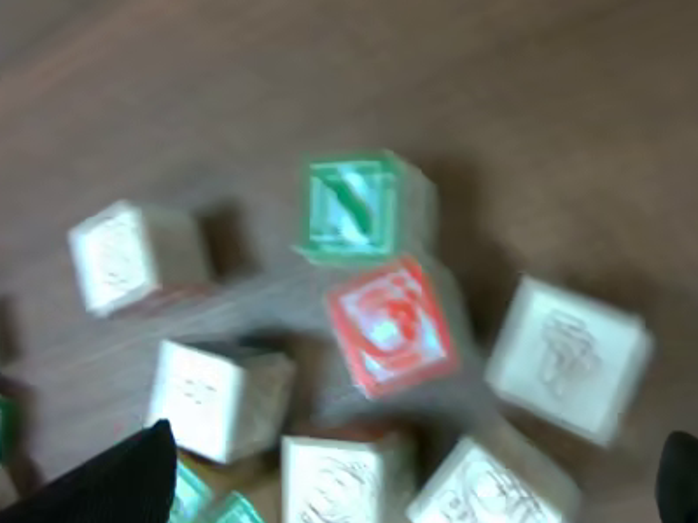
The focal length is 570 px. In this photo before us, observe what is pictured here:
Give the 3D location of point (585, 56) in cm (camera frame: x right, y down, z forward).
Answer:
(7.3, -6.3, 16.6)

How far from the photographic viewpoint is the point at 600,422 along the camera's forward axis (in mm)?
132

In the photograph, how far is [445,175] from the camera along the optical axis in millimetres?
183

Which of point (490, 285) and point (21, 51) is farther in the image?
point (21, 51)

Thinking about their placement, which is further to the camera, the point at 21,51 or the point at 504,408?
the point at 21,51

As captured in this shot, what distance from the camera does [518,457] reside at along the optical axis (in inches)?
5.87

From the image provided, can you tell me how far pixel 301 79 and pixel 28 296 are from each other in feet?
0.513

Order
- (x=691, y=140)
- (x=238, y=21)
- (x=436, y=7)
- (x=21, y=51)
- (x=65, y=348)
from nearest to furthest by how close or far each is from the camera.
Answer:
(x=691, y=140)
(x=436, y=7)
(x=238, y=21)
(x=65, y=348)
(x=21, y=51)

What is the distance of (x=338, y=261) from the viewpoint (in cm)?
16.8

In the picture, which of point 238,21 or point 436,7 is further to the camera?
point 238,21

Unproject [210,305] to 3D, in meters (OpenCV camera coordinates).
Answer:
(-0.051, 0.016, 0.222)

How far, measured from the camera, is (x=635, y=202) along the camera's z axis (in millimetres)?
157

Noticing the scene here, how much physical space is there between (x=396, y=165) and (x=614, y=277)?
0.072 m

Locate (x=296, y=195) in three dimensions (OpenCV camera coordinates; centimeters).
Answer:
(-1.8, -2.4, 20.8)

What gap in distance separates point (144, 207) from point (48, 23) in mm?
122

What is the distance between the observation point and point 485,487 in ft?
0.467

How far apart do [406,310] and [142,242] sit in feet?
0.312

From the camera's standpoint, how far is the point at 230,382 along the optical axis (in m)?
0.180

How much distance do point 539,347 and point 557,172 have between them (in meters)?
0.058

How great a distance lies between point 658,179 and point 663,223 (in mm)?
13

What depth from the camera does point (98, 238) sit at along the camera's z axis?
0.206 meters

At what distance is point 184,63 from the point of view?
0.773 ft

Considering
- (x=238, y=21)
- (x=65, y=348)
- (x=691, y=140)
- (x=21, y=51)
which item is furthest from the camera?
(x=21, y=51)
